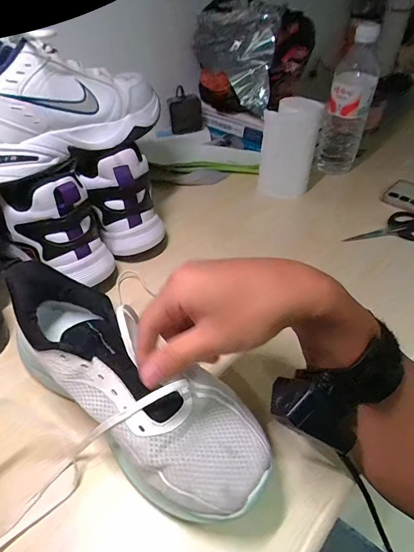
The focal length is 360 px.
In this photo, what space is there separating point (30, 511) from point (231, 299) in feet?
0.76

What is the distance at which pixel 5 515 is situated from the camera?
0.908 feet

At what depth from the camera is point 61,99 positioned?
36.1 centimetres

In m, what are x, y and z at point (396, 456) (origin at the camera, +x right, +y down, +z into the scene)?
(0.135, 0.129, 0.256)

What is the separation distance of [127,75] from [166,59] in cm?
24.7

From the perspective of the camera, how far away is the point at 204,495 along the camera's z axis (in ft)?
0.79

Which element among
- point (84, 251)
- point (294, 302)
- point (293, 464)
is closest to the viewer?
point (294, 302)

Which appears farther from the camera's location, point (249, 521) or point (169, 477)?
point (249, 521)

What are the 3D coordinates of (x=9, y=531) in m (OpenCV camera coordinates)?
(-0.148, 0.191, 0.268)

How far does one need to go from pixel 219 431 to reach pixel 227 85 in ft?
2.10

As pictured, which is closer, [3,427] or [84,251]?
[3,427]

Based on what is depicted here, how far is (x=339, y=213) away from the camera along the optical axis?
0.57 metres

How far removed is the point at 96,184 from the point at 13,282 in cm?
17.0

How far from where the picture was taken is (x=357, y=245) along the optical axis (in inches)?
20.86

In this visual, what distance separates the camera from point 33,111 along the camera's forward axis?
346 mm

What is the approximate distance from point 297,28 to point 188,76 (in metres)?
0.23

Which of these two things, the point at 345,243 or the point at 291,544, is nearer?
the point at 291,544

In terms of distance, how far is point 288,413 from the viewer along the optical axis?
0.24m

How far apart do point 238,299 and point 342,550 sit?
39.9 centimetres

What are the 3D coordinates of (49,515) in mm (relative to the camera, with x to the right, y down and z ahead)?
(-121, 184, 275)

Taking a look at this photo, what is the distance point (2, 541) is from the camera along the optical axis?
26.3cm

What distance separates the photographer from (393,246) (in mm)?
525

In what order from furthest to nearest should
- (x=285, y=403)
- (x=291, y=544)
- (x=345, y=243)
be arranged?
(x=345, y=243) → (x=291, y=544) → (x=285, y=403)
